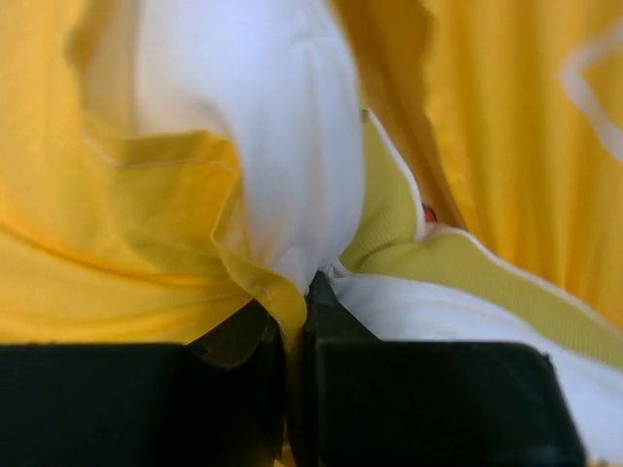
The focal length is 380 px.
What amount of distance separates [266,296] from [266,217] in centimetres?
3.4

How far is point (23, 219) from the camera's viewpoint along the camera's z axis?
0.16 m

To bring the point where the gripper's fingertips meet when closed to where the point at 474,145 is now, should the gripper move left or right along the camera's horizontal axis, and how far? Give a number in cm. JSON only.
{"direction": "right", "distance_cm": 7.9}

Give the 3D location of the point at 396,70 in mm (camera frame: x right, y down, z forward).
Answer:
(36, -74, 165)

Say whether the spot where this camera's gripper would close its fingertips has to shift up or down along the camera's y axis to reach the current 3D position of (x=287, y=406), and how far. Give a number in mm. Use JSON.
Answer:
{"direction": "down", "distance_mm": 27}

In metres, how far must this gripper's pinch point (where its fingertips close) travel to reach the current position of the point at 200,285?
0.04

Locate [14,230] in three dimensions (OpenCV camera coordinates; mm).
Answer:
(-126, -4, 158)

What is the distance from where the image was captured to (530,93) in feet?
0.54

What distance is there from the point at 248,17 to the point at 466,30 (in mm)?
91

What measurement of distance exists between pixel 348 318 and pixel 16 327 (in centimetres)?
15.0

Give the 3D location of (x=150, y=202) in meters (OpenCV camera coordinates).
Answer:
(-0.065, -0.014, 0.151)

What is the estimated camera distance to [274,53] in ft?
0.49

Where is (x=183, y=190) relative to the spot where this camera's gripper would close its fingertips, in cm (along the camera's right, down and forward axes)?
(-4.7, -3.6, 0.3)

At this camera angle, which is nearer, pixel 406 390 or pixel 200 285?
pixel 406 390

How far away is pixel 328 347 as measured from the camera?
0.04 meters

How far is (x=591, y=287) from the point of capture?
166 mm

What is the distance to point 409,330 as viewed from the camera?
0.436 feet

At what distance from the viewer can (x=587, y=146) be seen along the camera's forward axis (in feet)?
0.55

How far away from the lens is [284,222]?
0.14 meters

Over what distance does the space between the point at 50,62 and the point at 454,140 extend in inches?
7.11

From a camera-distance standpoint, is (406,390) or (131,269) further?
(131,269)

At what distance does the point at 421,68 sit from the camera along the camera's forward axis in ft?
0.53

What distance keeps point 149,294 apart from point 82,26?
4.63 inches

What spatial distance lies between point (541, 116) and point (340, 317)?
13.9 centimetres
